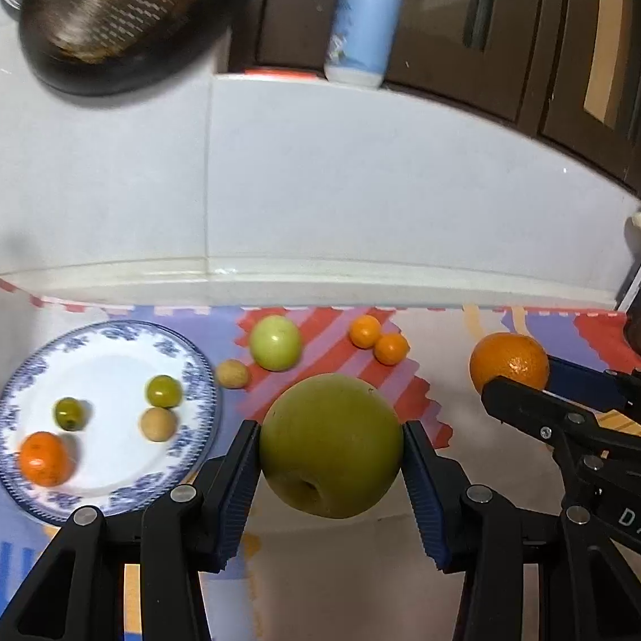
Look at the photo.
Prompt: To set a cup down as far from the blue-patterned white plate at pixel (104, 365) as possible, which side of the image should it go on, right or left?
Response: right

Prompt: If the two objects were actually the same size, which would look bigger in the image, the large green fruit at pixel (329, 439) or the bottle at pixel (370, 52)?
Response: the large green fruit

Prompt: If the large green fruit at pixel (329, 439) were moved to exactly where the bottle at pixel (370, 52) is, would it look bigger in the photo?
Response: no

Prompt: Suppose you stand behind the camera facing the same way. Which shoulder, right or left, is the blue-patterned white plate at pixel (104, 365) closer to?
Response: left

